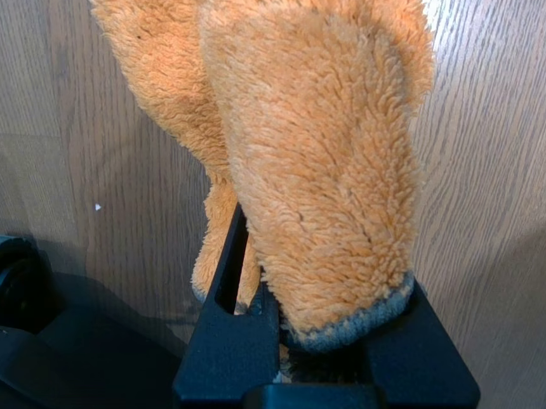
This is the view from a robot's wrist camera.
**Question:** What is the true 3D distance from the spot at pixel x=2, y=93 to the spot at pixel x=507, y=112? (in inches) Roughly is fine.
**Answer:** 21

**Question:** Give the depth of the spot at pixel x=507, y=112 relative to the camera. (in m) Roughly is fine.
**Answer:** 0.42

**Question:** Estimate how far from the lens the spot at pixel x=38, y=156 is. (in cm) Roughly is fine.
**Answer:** 46

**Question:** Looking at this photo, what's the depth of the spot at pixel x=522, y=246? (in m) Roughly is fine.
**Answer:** 0.49

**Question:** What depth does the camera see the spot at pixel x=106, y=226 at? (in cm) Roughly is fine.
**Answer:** 49

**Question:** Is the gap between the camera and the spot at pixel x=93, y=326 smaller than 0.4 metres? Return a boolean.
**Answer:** false

